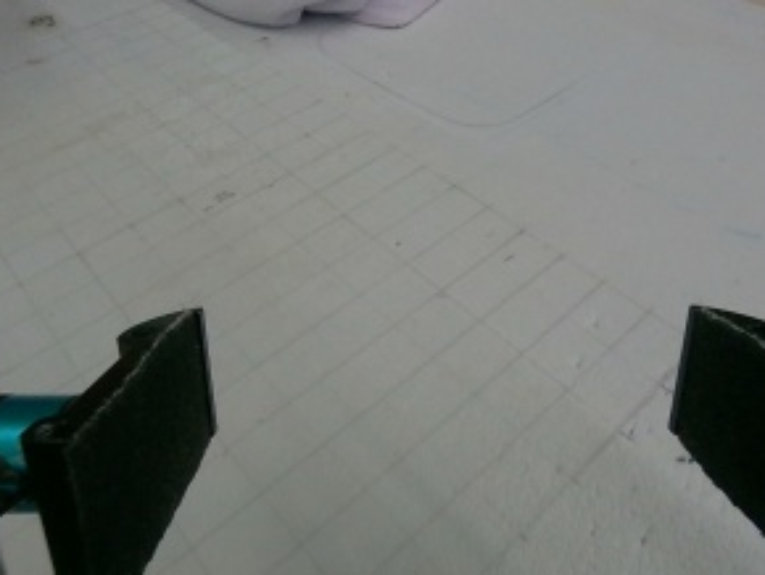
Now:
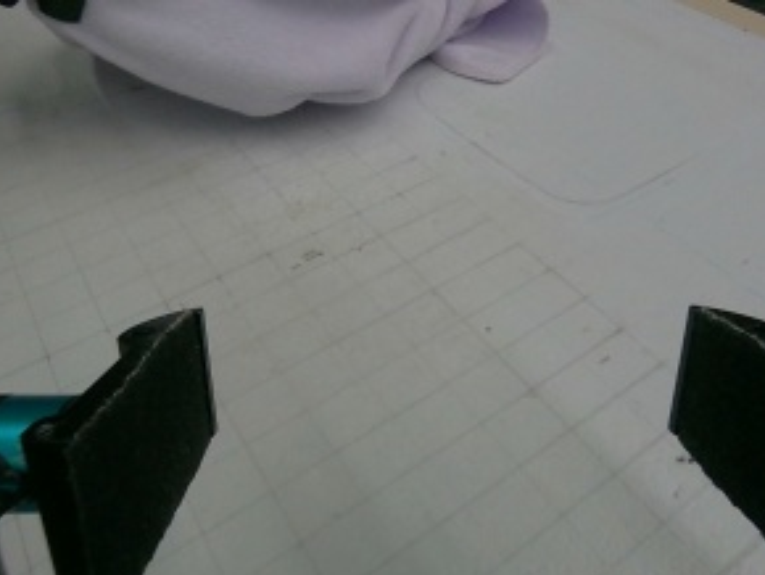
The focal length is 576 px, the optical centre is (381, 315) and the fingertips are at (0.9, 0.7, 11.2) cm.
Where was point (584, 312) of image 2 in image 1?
[488, 219]
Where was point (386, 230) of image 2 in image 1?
[296, 167]
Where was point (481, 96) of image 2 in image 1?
[380, 41]
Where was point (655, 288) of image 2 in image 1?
[553, 191]
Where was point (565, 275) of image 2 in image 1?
[469, 189]
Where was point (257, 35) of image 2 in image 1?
out of view
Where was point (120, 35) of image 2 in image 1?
out of view
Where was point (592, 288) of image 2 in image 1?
[494, 197]
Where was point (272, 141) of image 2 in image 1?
[178, 99]
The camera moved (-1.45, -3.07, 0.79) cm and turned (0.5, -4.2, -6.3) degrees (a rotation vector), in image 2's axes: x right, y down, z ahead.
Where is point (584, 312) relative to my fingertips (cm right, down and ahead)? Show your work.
Same point in image 1: (488, 219)
Lens distortion: small
Without the rotation = (488, 219) rotated by (-0.5, 4.2, 6.3) degrees = (542, 237)
Disparity in y = 237 - 312 = -75 px
Pixels from centre = 237 - 315 = -78 px
Depth = (focal length × move down - pixels from centre × move ahead) / disparity = (576 × (-3.07) - (-78) × 0.79) / (-75) = (-1768.32 - (-61.62)) / (-75) = -1706.7 / (-75) = 22.8 cm
Right of the camera = (x - centre x) × depth / focal length = (584 - 381) × 22.8 / 576 = 8.0 cm
Down from the camera = (y - centre y) × depth / focal length = (312 - 315) × 22.8 / 576 = -0.1 cm
Offset = (right, down, depth) - fingertips = (8.0, -0.1, 22.8) - (0.9, 0.7, 11.2) = (7.1, -0.8, 11.6) cm
If I closed now, would that point be between the fingertips? no
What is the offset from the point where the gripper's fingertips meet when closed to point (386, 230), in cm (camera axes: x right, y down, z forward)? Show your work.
Same point in image 1: (296, 167)
Lens distortion: small
Without the rotation = (296, 167) rotated by (-0.5, 4.2, 6.3) degrees = (355, 167)
Disparity in y = 167 - 230 = -63 px
Pixels from centre = 167 - 315 = -148 px
Depth = (focal length × move down - pixels from centre × move ahead) / disparity = (576 × (-3.07) - (-148) × 0.79) / (-63) = (-1768.32 - (-116.92)) / (-63) = -1651.4 / (-63) = 26.2 cm
Right of the camera = (x - centre x) × depth / focal length = (386 - 381) × 26.2 / 576 = 0.2 cm
Down from the camera = (y - centre y) × depth / focal length = (230 - 315) × 26.2 / 576 = -3.9 cm
Offset = (right, down, depth) - fingertips = (0.2, -3.9, 26.2) - (0.9, 0.7, 11.2) = (-0.7, -4.6, 15.0) cm
If I closed now, would that point be between the fingertips? no
